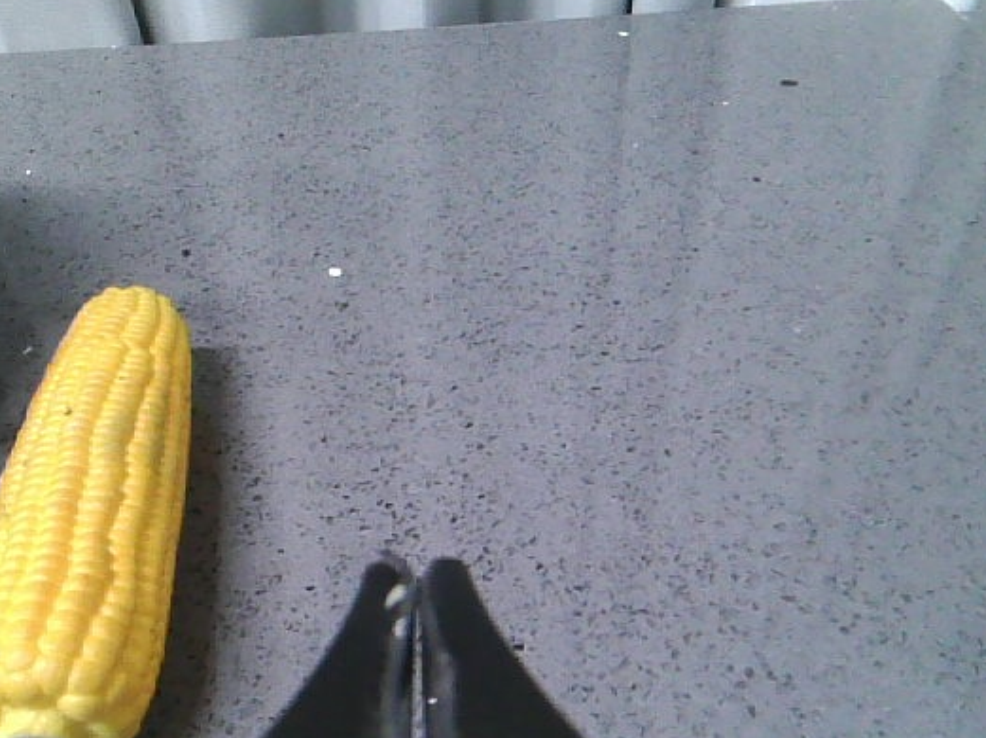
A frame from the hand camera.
The yellow corn cob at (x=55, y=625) has a depth from the camera of 20.3 cm.
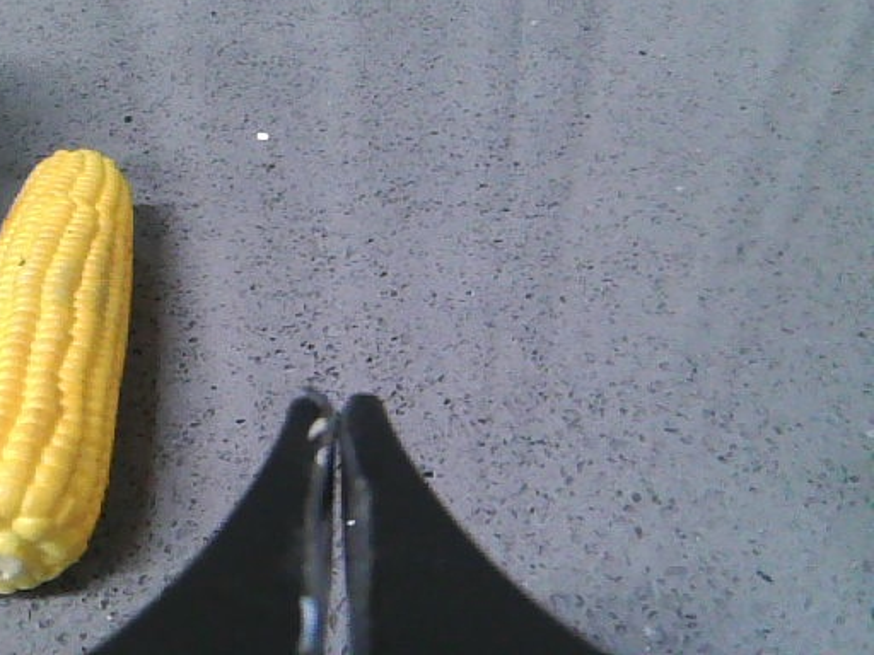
The yellow corn cob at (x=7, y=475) has a depth from the camera of 20.0 cm.
